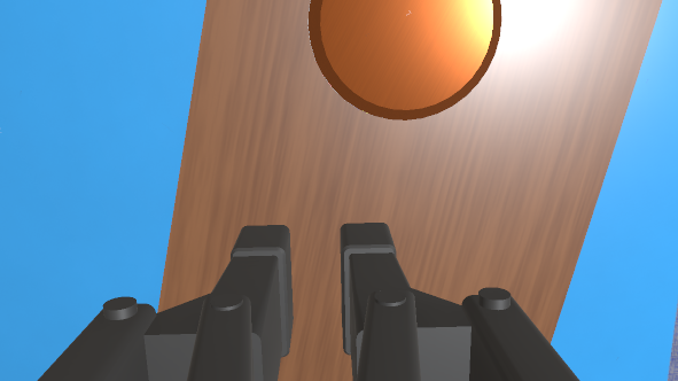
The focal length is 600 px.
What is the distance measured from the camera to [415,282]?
35.4 centimetres

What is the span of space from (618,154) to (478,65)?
0.178m

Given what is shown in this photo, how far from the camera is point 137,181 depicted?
13.19 inches

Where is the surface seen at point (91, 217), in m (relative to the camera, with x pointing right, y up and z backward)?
(-0.139, -0.015, -0.339)

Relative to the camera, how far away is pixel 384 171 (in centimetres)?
33.7

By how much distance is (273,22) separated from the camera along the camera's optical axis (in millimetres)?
316

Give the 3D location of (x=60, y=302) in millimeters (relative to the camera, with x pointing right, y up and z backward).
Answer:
(-162, -65, -350)

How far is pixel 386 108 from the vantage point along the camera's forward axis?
0.207 m

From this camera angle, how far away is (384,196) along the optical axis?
0.341 metres

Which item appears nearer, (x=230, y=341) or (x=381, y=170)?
(x=230, y=341)

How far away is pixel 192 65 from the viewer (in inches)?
12.65

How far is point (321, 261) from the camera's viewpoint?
0.349 metres

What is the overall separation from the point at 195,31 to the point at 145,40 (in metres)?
0.027

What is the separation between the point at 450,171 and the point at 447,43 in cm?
14.4

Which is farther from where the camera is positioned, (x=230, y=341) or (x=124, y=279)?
(x=124, y=279)

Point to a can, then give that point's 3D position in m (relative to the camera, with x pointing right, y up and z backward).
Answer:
(404, 45), at (0.022, 0.049, -0.202)

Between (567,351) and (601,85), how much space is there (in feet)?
0.532

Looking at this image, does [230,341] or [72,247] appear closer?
[230,341]
